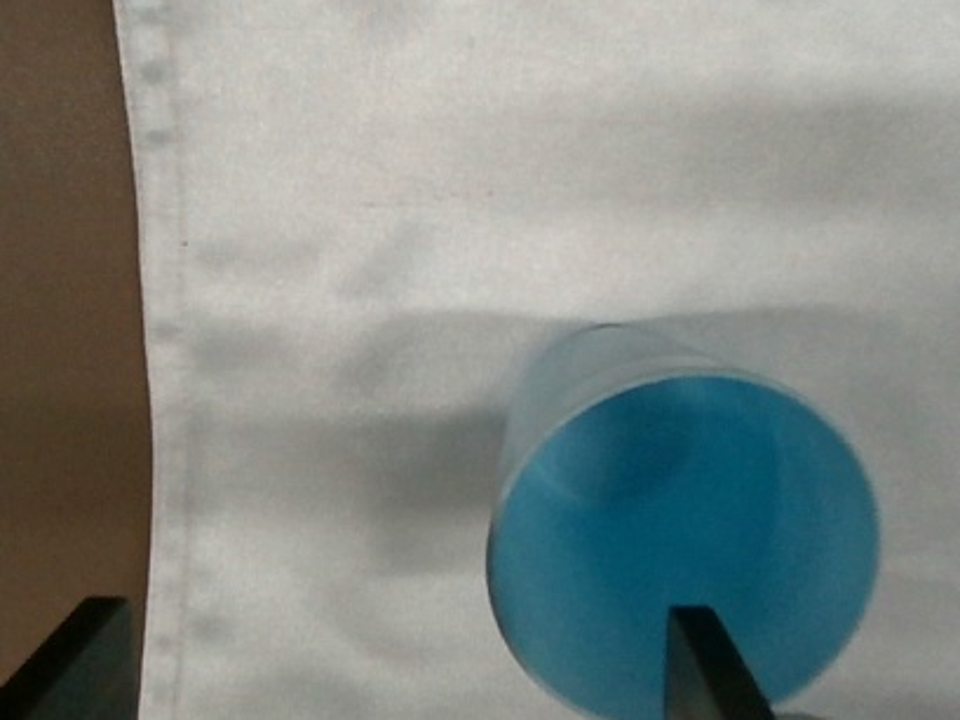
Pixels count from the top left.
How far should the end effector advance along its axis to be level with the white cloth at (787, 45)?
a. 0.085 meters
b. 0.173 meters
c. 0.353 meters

a. 0.085 meters

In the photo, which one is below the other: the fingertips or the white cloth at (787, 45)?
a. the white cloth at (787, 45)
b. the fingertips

b. the fingertips

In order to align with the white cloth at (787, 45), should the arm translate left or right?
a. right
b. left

a. right

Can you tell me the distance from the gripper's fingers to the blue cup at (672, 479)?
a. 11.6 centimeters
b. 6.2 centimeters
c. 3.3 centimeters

a. 11.6 centimeters

